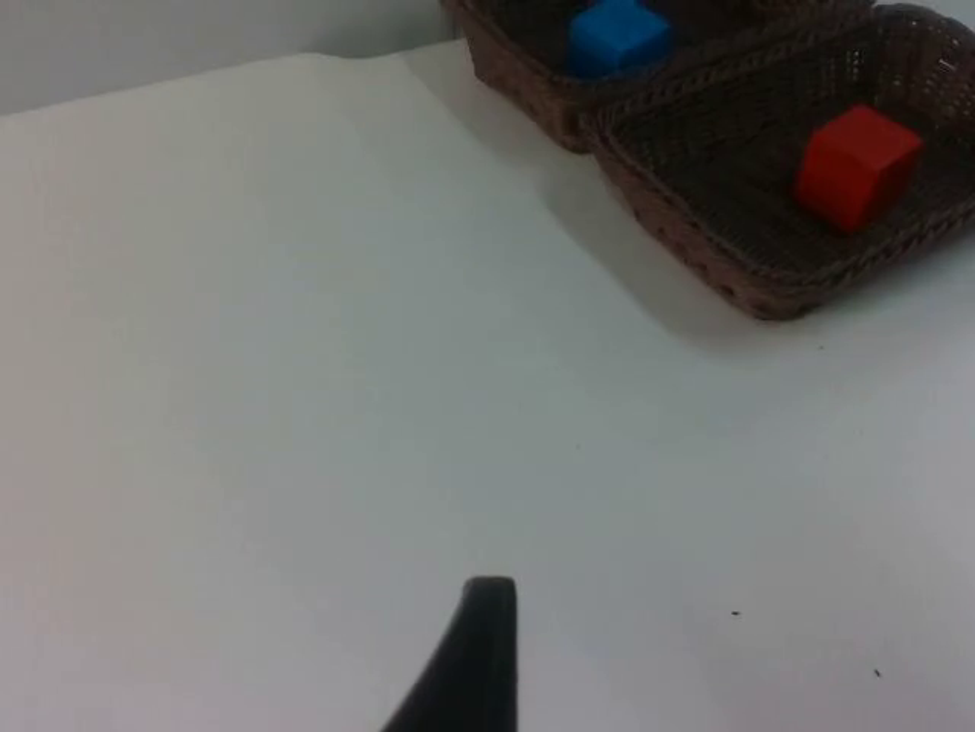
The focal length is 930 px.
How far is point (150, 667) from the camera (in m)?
0.414
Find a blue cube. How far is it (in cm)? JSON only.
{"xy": [617, 37], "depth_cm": 63.3}
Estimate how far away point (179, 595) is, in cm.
43.7
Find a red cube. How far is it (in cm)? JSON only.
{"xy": [861, 159], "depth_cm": 55.2}
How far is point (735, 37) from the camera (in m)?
0.630
